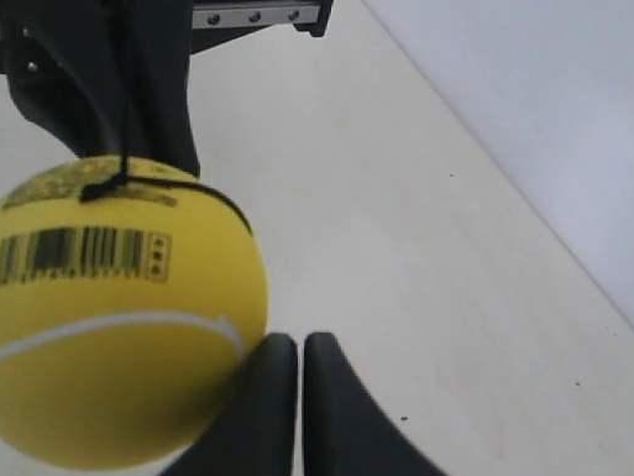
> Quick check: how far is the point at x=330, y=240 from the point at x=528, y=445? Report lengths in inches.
5.8 inches
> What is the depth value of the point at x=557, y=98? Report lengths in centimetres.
36.3 centimetres
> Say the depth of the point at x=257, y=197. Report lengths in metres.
0.373 metres
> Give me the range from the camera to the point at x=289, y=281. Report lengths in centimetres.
31.9 centimetres
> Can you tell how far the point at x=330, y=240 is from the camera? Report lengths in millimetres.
352 millimetres
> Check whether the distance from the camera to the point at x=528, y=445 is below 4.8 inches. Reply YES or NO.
NO
